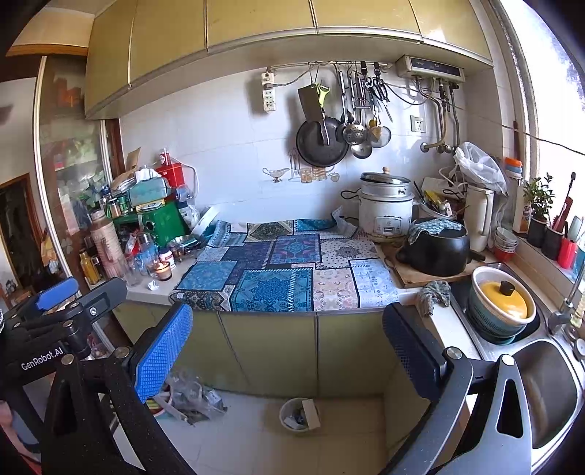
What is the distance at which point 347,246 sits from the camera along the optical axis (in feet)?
2.994

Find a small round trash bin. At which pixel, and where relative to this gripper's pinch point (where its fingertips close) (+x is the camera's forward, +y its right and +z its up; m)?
(300, 415), offset (0.650, 0.063, -0.737)

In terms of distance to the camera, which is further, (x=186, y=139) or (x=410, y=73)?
(x=186, y=139)

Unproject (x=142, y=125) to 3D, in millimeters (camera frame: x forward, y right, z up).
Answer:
(978, -838, 677)

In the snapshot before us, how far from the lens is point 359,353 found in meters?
0.729

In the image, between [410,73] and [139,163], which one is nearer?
[410,73]

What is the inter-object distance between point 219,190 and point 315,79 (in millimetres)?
727

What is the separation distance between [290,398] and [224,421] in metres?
0.376

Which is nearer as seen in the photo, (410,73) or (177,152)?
(410,73)

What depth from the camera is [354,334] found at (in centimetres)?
68.6

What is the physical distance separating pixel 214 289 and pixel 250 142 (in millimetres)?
698

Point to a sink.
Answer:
[545,387]

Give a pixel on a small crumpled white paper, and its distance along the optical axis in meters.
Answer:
[154,286], 0.734 meters

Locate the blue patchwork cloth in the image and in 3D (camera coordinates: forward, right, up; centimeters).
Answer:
(278,270), at (79.2, -2.7, -10.4)

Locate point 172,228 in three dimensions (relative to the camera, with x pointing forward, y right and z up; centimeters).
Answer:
(97.2, -54.3, 6.1)

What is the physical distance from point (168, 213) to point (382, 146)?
3.413ft

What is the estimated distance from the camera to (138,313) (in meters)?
0.793

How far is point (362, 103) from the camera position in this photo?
779 mm

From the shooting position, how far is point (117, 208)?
88.7cm

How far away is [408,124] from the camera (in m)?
0.855

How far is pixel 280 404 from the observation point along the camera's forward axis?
3.111 ft
